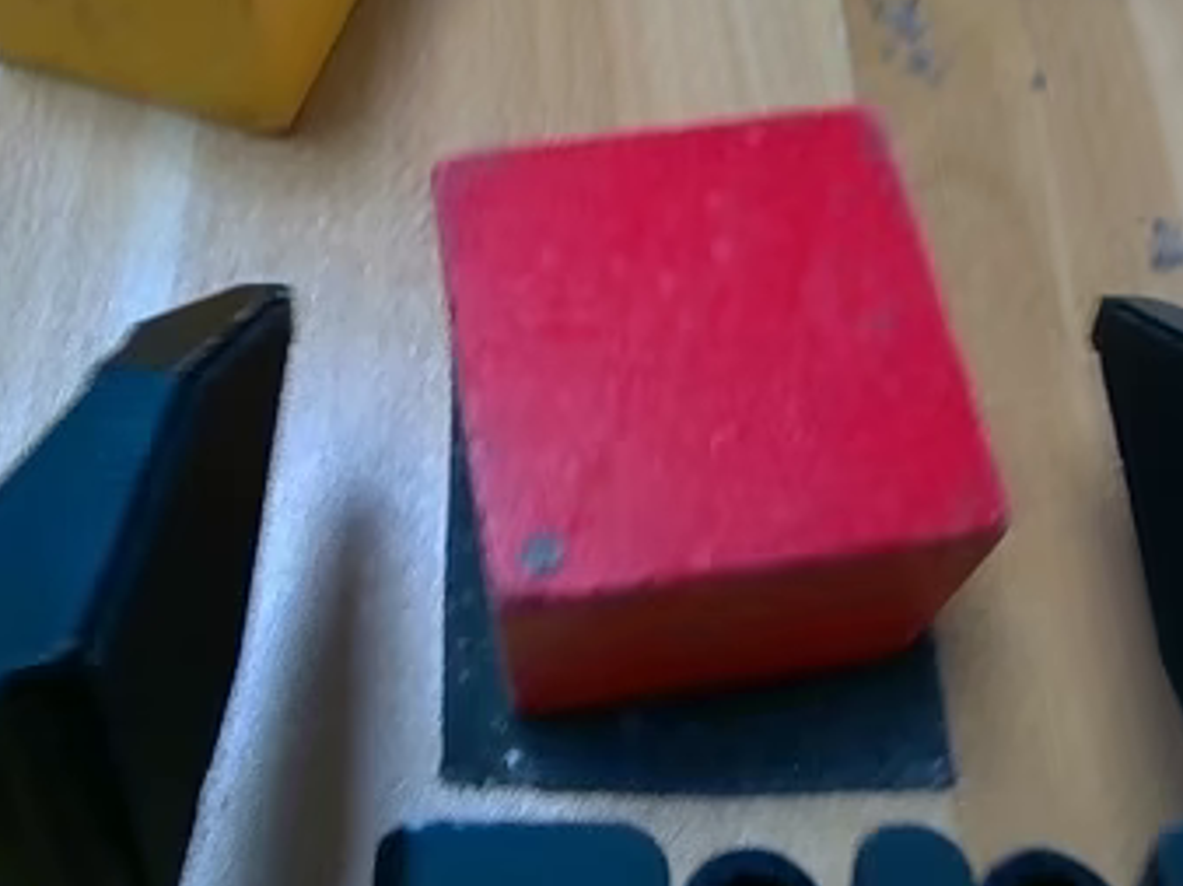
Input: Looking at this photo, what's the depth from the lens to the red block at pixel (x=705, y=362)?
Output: 4.6 inches
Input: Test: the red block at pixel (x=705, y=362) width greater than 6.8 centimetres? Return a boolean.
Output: false
